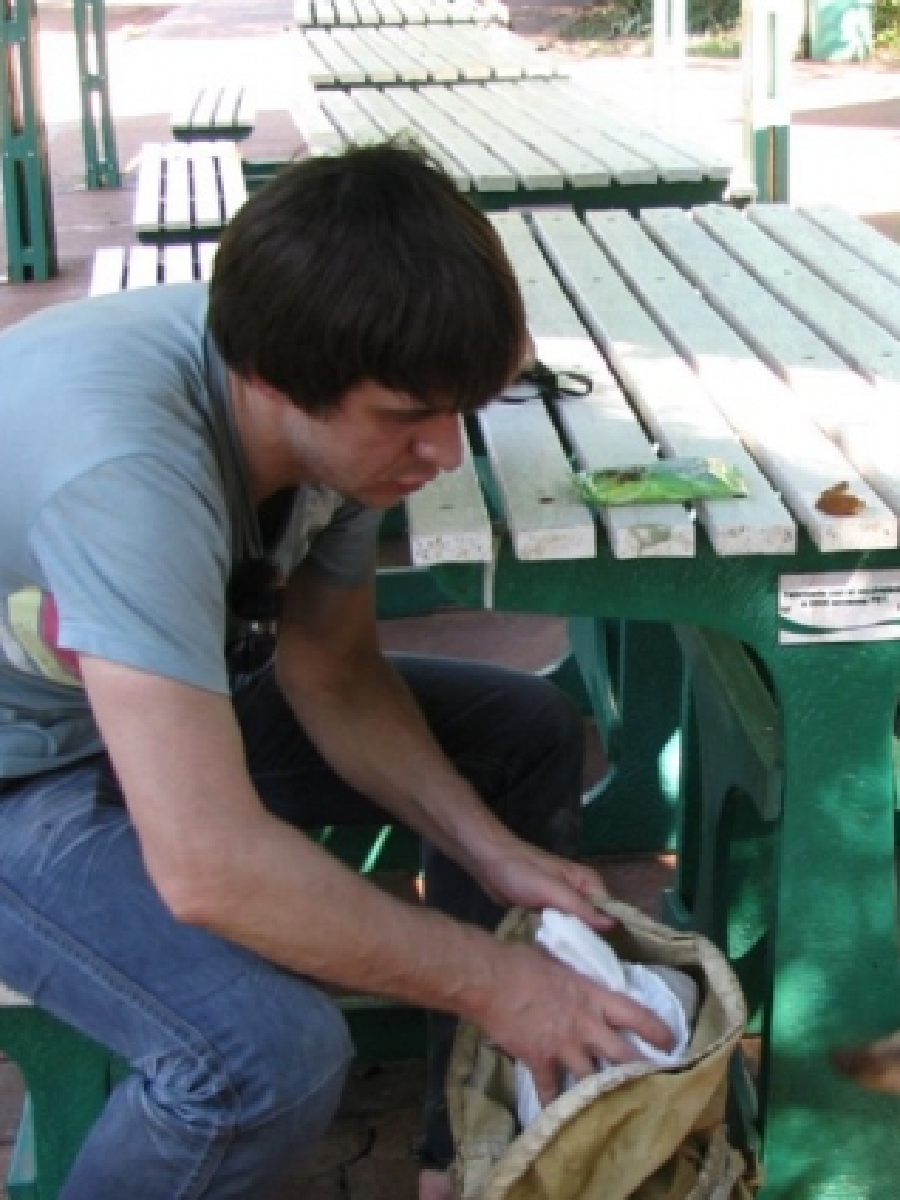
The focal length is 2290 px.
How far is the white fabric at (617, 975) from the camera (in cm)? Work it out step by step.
Endpoints: (542, 912), (542, 1112)
True size ≈ 23.1 cm
Size in the image = 1112 - 912 = 200 px
Distance = focal length * true size / size in the image = 2290 * 23.1 / 200 = 264.5 cm
